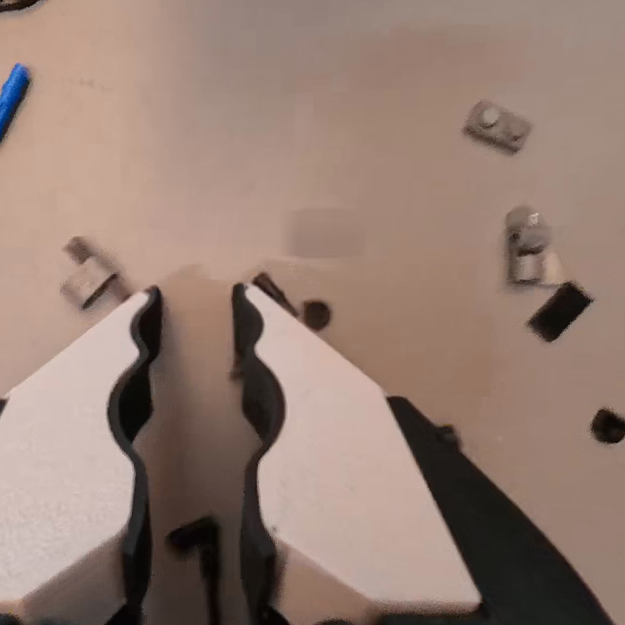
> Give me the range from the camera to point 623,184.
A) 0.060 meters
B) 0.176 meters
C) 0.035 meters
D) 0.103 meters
B
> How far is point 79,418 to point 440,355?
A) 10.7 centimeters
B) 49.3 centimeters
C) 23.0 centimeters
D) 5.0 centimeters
A
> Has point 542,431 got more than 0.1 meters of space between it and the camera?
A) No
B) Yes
B
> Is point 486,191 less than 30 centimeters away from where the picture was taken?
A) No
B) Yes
B
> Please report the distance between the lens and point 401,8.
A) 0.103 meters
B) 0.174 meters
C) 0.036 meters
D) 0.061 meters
B
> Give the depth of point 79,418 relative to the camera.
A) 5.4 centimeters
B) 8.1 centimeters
B
